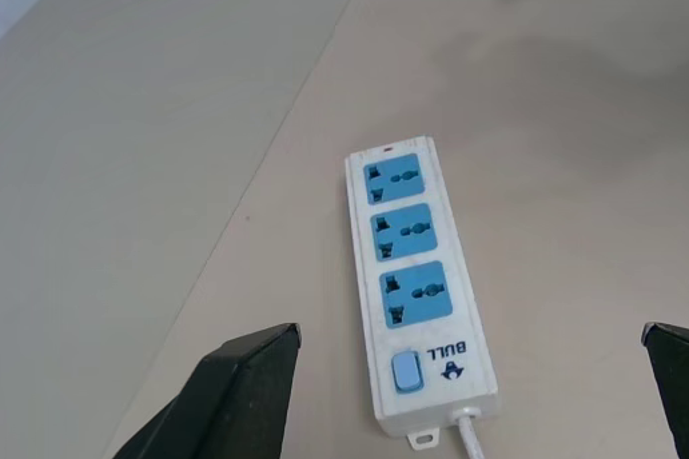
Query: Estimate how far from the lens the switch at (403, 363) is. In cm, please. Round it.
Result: 24 cm, roughly.
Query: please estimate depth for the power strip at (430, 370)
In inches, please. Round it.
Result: Around 10 in.
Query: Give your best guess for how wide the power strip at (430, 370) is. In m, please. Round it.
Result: Just about 0.06 m.
